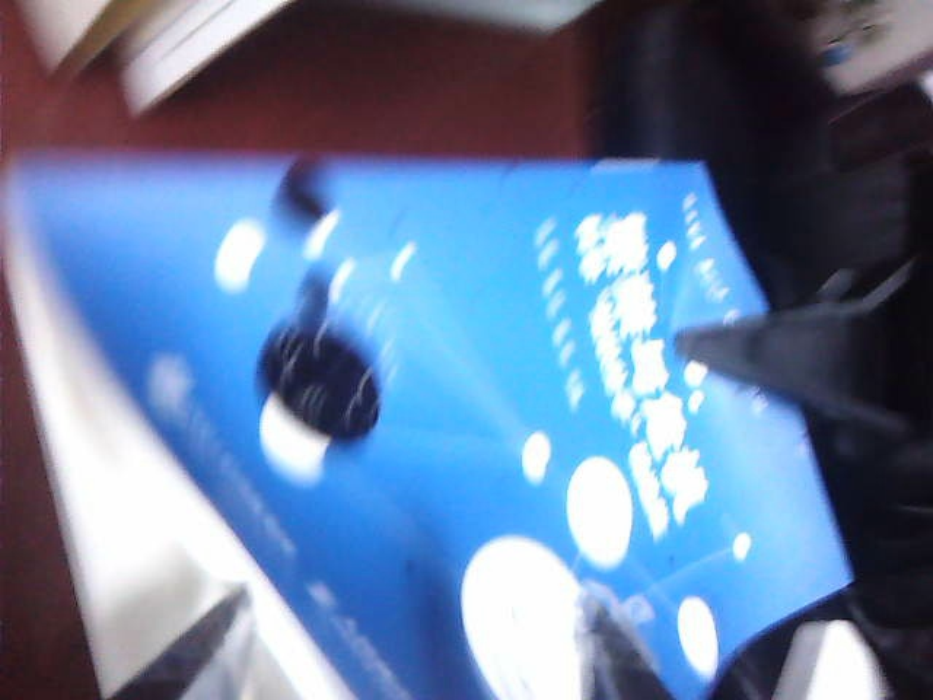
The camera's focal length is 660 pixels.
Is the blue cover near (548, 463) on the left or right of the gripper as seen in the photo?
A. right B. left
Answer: A. right
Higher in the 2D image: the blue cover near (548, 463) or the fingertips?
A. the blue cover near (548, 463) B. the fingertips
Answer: A. the blue cover near (548, 463)
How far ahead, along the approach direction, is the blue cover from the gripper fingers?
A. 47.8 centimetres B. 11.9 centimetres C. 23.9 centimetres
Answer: B. 11.9 centimetres
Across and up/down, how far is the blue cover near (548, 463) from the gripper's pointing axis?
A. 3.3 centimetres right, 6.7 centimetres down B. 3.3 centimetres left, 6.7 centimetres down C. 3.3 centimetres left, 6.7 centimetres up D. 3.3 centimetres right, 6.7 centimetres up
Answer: A. 3.3 centimetres right, 6.7 centimetres down
